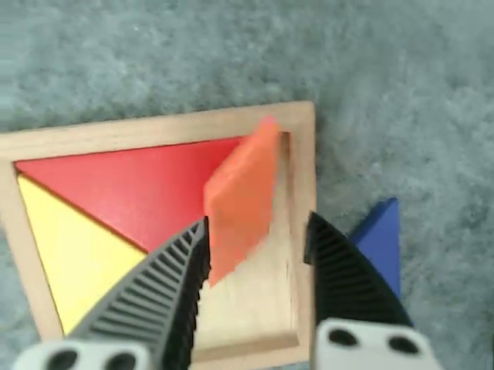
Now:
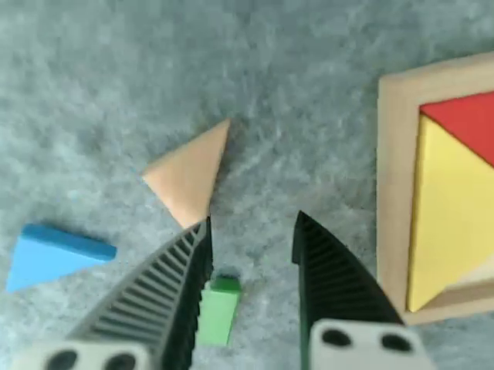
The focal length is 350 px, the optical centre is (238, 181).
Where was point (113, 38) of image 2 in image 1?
out of view
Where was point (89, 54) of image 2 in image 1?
out of view
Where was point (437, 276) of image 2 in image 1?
hidden
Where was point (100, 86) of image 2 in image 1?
out of view
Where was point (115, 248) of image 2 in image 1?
out of view
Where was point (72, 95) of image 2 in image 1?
out of view
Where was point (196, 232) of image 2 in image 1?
on the gripper
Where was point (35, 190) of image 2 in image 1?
out of view
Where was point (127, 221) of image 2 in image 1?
out of view
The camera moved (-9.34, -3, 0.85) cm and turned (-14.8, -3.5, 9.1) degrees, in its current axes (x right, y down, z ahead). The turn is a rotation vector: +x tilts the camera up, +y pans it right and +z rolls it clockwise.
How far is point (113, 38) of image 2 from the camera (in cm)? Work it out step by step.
In image 1: out of view, so can't triangulate
Estimated depth ≈ 10.2 cm
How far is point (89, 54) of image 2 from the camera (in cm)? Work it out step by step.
In image 1: out of view, so can't triangulate
Estimated depth ≈ 10.4 cm
